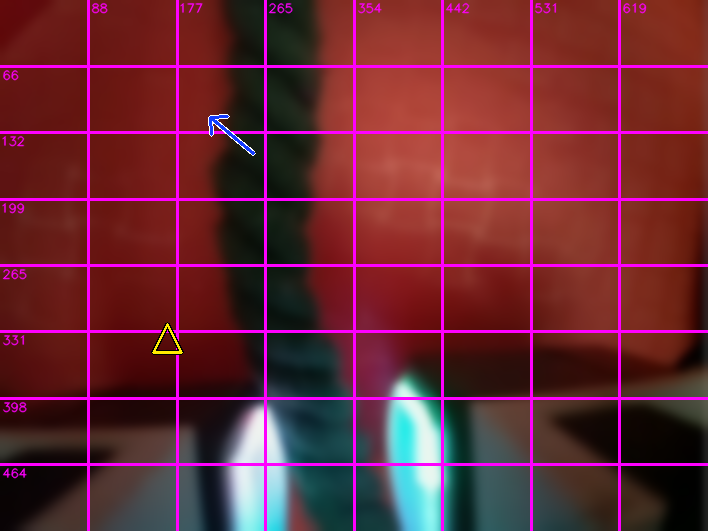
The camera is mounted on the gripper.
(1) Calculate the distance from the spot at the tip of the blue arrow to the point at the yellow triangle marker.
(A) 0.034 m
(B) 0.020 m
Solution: A
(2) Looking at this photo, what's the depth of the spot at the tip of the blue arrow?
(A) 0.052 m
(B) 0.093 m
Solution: A
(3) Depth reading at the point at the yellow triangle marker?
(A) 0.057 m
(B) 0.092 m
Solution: A
